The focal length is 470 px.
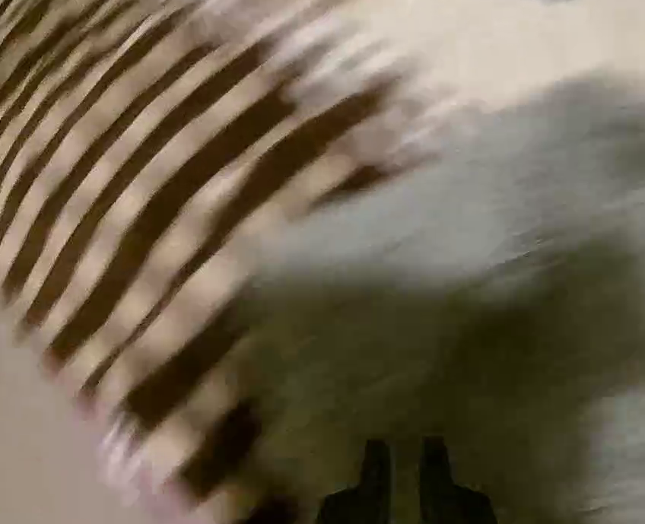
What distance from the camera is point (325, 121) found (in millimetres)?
194

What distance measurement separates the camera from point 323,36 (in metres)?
0.211

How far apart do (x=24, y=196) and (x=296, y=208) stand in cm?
14.2

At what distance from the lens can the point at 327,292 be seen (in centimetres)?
14.9

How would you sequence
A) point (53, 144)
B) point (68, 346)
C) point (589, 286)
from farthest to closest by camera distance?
point (53, 144), point (68, 346), point (589, 286)

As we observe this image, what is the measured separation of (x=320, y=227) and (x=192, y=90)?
103mm

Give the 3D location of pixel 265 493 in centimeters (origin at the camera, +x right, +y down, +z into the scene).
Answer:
(-2.2, 7.9, 14.6)

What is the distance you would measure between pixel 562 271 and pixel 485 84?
0.110m

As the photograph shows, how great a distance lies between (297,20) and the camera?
0.215 m

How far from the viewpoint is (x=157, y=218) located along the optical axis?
0.183m

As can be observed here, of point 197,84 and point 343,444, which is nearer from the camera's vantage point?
point 343,444

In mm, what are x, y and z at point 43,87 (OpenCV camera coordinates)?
(-162, -103, 217)

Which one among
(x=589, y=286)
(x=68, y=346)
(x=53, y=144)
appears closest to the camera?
(x=589, y=286)

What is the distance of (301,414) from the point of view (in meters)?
0.145

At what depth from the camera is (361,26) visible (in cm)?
21.3

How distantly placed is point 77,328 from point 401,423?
13.6 cm

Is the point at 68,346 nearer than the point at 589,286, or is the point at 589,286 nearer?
the point at 589,286

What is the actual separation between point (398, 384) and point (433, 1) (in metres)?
0.204

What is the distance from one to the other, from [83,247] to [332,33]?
15.1 centimetres

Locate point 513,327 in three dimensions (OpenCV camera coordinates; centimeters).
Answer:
(6.0, 2.0, 13.7)

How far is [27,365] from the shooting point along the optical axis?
0.173 meters

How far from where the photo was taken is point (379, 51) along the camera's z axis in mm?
207

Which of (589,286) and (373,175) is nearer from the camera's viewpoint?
(589,286)
